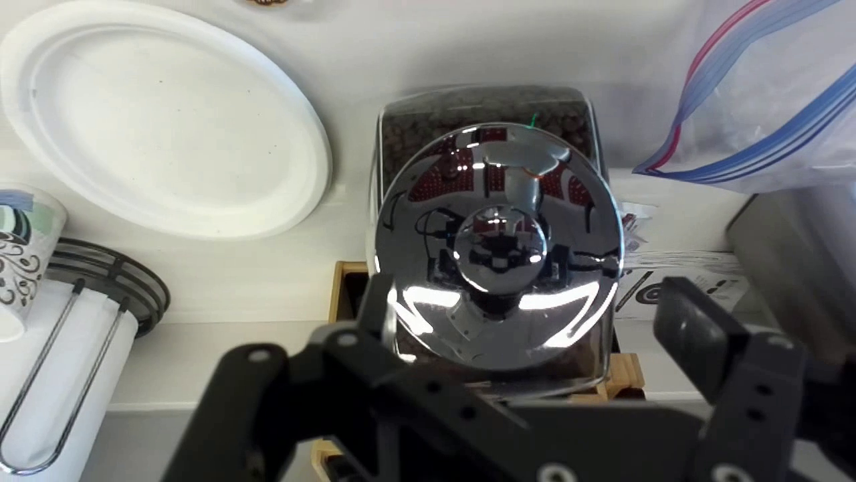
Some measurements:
What would you say the width of the shiny knob near 500,243 is (centimetres)? Answer: 4.4 centimeters
Give me the range from the camera to the shiny knob near 500,243. Measure in centimetres. Answer: 23.8 centimeters
